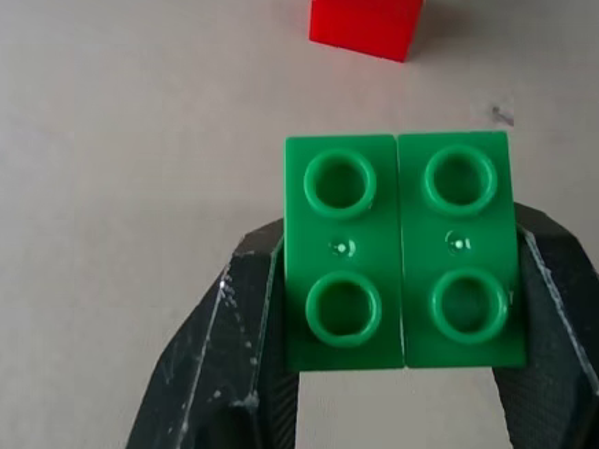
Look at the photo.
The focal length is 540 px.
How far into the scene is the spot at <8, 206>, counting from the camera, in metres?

About 0.153 m.

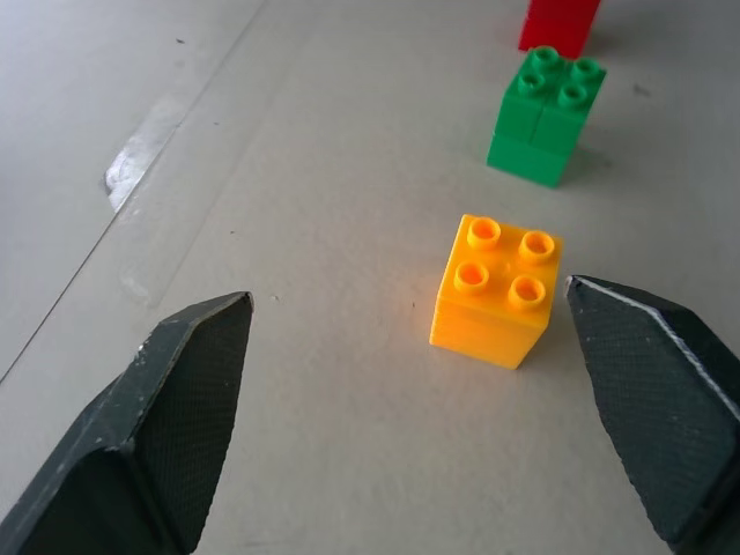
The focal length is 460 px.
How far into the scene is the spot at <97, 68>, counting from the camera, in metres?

About 0.245 m.

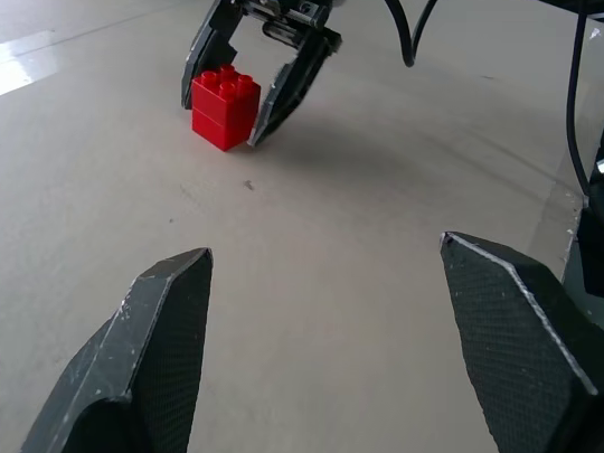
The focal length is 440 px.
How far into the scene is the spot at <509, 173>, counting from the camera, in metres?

About 0.315 m.

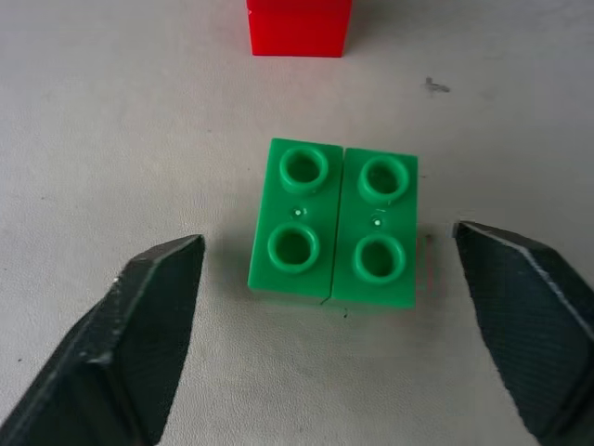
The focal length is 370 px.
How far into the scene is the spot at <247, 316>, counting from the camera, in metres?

About 0.100 m.

